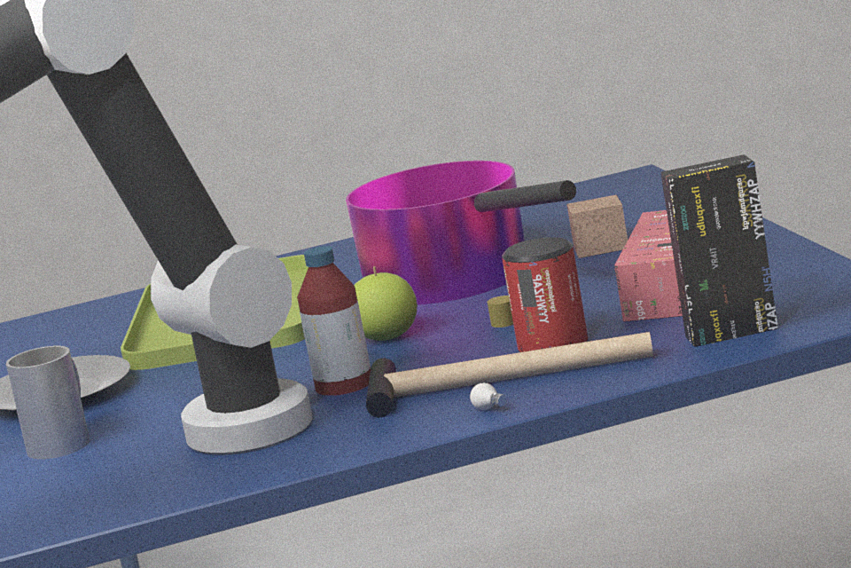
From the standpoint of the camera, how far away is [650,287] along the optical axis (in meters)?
2.524

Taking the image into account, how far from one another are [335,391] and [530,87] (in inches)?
111.49

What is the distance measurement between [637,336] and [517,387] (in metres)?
0.132

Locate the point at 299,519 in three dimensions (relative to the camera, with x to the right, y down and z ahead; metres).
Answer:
(-0.233, 0.435, 4.426)

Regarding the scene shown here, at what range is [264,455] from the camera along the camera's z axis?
2335 mm

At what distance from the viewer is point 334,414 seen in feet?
7.926

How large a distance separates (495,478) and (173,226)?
222.9cm

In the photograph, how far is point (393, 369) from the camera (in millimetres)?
2461

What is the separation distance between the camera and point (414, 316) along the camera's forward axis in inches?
103.05

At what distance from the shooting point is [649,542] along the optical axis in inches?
158.94

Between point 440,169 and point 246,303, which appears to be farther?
point 440,169

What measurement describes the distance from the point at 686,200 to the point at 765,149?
286.2 cm

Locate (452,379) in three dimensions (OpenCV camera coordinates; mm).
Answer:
(27, 96, 2414)

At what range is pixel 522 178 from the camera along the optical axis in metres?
5.300

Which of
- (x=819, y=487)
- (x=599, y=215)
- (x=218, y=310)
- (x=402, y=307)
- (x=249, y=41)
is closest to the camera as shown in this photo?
(x=218, y=310)

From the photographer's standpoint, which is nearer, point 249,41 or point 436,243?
point 436,243

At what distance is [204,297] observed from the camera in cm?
230.6
